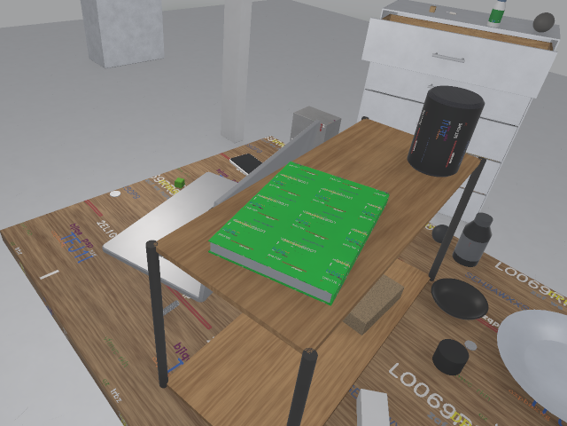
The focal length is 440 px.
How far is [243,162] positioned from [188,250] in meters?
0.69

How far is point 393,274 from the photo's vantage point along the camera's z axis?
84.4cm

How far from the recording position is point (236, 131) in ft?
8.38

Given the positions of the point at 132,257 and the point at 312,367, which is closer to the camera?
the point at 312,367

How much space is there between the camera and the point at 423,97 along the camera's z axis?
1.97 metres

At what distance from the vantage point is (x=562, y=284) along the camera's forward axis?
6.188ft

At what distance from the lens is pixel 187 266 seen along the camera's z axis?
1.435 ft

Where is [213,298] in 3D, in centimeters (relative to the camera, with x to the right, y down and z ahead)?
(-12.1, 14.8, 75.0)

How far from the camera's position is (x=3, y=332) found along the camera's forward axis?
4.467ft

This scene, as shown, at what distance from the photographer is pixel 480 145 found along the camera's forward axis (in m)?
1.97

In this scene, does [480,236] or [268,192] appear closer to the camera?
[268,192]

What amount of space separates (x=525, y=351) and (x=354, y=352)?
285 mm

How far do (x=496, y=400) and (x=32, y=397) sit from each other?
119.3 cm

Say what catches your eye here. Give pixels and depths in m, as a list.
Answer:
- can (445,130): 0.601 m
- book (302,230): 0.481 m
- cap (450,357): 0.675 m
- bowl (459,299): 0.816 m

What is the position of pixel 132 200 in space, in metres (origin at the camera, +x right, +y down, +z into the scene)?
(-0.337, -0.029, 0.953)

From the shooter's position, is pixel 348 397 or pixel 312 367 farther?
pixel 348 397

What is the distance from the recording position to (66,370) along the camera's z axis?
1.28 m

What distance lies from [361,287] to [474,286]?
19.84 inches
